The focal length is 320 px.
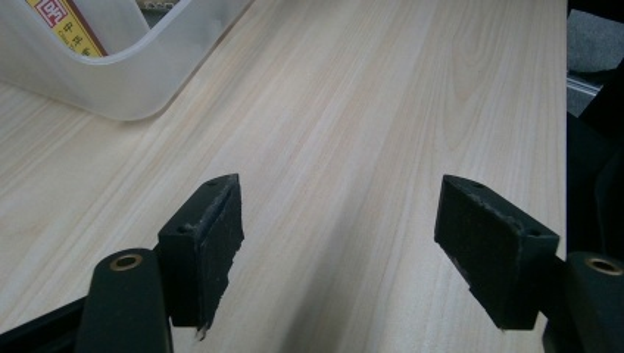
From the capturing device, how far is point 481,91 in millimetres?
216

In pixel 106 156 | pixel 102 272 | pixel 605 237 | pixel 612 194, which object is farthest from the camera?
pixel 612 194

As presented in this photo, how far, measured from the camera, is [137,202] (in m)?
0.157

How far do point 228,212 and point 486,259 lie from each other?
66mm

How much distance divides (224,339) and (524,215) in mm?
118

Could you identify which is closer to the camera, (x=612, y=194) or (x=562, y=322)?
(x=562, y=322)

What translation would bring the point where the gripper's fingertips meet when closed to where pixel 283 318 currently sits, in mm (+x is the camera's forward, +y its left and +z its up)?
(24, 22, -54)

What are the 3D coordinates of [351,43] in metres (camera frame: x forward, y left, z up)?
(0.230, -0.028, 0.096)

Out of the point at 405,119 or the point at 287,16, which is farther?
the point at 287,16

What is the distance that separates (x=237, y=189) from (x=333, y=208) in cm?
7.9

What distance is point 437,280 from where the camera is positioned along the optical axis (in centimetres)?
15.0

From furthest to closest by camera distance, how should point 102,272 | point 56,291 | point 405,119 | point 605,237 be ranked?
point 605,237 → point 405,119 → point 56,291 → point 102,272

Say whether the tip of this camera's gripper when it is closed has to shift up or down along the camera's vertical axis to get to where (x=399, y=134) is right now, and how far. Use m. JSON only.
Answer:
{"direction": "up", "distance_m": 0.033}

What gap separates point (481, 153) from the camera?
0.190m

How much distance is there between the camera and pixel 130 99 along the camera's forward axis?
0.157 metres

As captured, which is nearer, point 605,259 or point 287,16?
point 605,259

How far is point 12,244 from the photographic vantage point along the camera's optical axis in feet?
0.467

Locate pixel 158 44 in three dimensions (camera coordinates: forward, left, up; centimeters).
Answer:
(14.9, 7.2, 6.2)

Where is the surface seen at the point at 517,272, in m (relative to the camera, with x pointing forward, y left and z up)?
(0.069, -0.045, -0.021)

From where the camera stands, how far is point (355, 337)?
0.135m

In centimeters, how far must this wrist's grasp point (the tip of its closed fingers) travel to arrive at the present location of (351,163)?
6.8

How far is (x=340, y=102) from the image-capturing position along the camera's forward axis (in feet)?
0.659

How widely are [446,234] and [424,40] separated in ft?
0.631

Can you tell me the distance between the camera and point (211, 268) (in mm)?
73

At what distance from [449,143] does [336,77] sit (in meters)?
0.083

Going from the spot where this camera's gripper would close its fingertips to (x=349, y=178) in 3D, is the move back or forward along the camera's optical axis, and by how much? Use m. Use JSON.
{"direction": "forward", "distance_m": 0.061}

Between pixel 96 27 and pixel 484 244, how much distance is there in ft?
0.628
